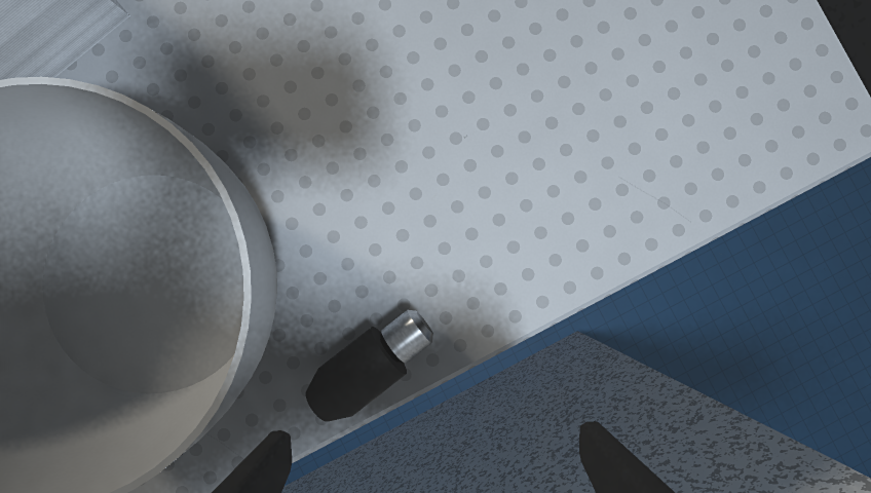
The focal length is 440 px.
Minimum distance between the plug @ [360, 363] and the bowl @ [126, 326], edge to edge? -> 0.018 meters.
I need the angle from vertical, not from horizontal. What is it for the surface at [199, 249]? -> 90 degrees.
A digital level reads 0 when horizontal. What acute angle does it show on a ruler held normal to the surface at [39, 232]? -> 36 degrees.
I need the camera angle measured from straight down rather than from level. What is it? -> 2 degrees.
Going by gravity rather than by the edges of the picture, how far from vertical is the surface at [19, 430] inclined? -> 14 degrees.
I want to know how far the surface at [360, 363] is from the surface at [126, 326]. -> 0.076 meters.
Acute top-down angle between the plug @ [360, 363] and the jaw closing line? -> 36 degrees.
